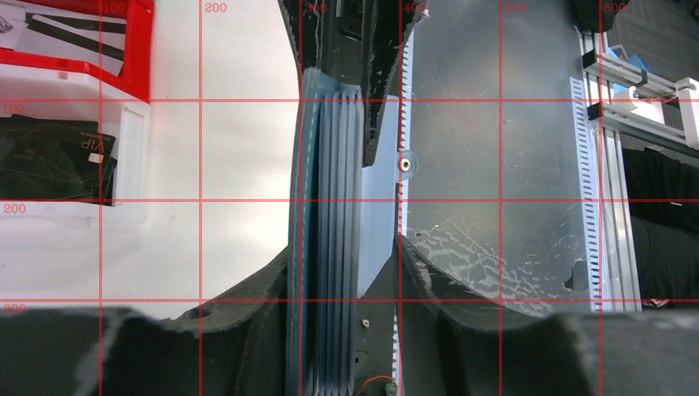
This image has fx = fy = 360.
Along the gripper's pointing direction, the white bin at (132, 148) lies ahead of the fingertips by 6.6 inches.
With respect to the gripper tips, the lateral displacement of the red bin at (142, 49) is 8.3 inches left.
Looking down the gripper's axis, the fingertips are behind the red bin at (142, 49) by 10.3 inches.
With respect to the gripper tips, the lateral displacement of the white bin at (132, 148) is 8.1 inches left.
